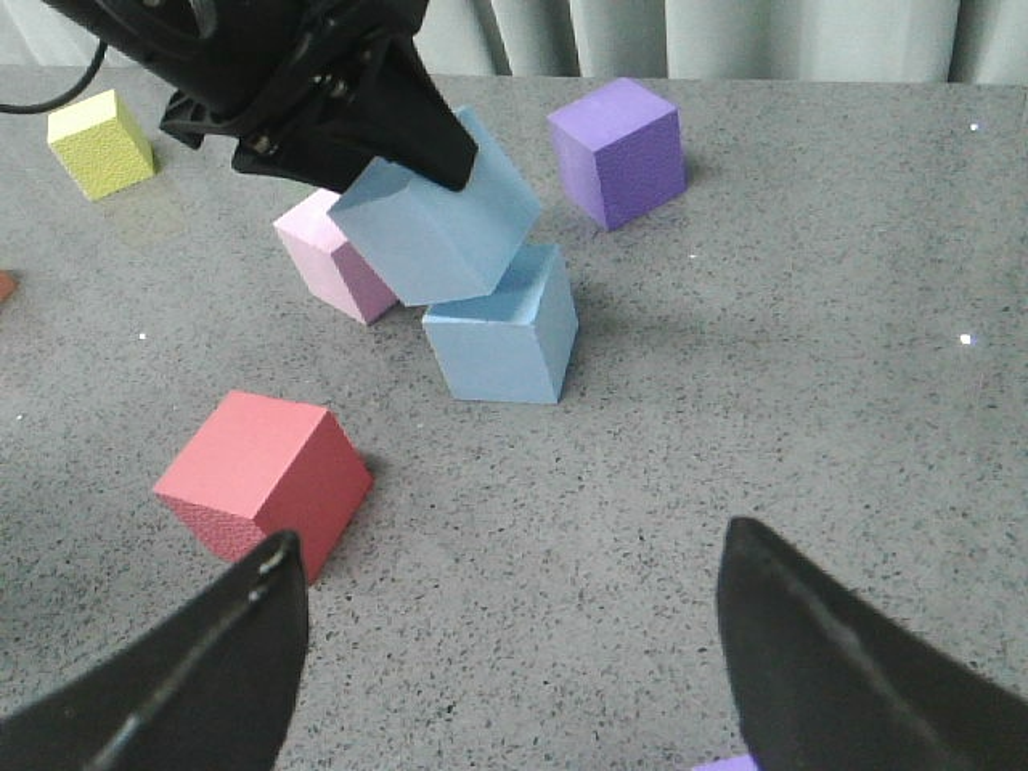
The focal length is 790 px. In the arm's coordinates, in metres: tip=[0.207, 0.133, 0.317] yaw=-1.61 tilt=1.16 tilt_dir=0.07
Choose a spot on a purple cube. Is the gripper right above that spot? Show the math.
Purple cube: pixel (615, 151)
Spot straight below the gripper: below the picture
Offset right in the picture ≈ 0.022 m
Offset up in the picture ≈ 0.363 m
Picture right, in the arm's axes = (cos(yaw), sin(yaw)) = (cos(-1.61), sin(-1.61)) = (-0.039, -0.999)
Picture up, in the arm's axes = (-sin(yaw), cos(yaw)) = (0.999, -0.039)
Move = offset right × picture right + offset up × picture up = 0.022 × (-0.039, -0.999) + 0.363 × (0.999, -0.039) = (0.362, -0.036) m
New position = tip + move = (0.207, 0.133) + (0.362, -0.036) = (0.569, 0.097) m
Distance to move = √(0.362² + (-0.036)²) = 0.364 m
Lined up (within 0.02 m)? 0.364 ≥ 0.02, so no
